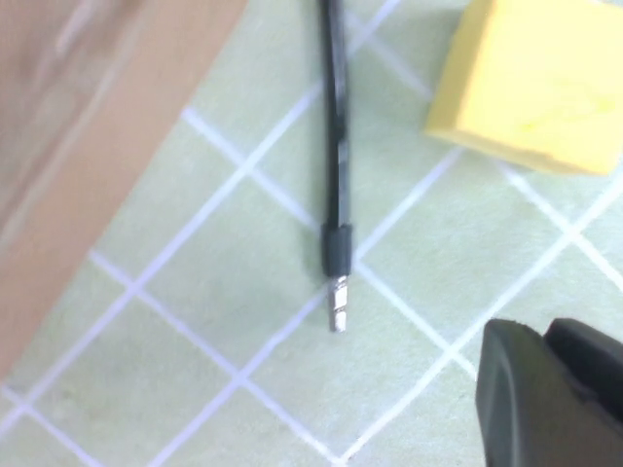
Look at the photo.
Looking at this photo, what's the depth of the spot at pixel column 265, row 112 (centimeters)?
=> The depth is 16.8cm.
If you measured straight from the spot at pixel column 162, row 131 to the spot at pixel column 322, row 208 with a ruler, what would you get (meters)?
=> I'd say 0.050m.
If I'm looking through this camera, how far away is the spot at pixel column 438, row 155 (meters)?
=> Depth: 0.171m.
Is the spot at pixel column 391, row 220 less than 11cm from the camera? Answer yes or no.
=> No.
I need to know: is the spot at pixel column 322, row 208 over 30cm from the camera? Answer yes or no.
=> No.
